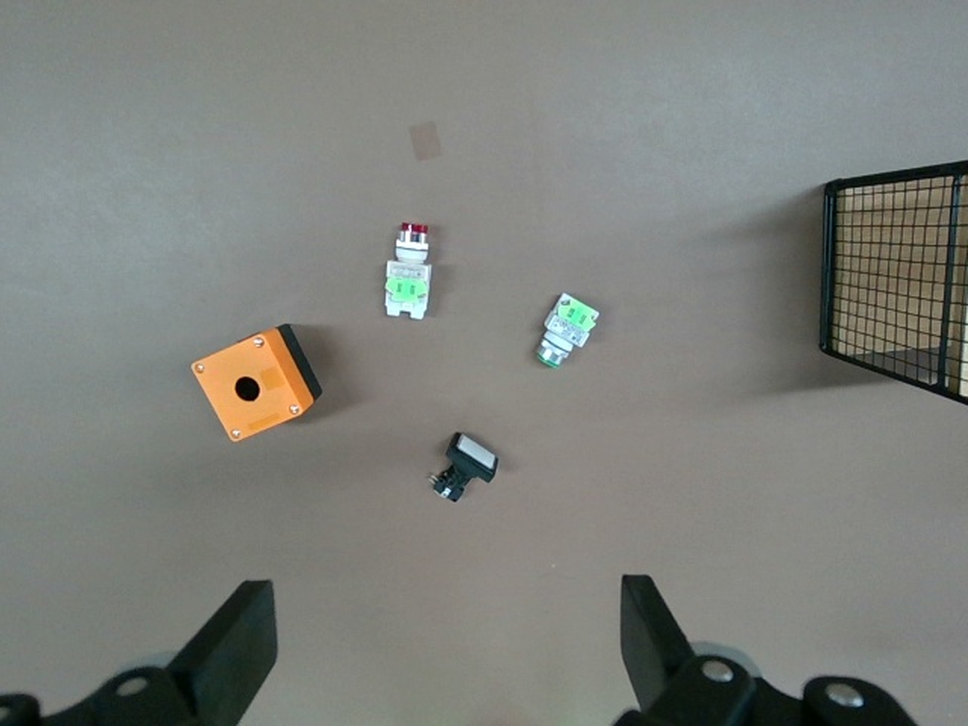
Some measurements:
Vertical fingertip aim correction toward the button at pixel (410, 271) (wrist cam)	up
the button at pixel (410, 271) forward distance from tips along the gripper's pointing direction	357 mm
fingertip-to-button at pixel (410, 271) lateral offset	58 mm to the left
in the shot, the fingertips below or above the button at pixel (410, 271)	below
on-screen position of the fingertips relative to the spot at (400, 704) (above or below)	above
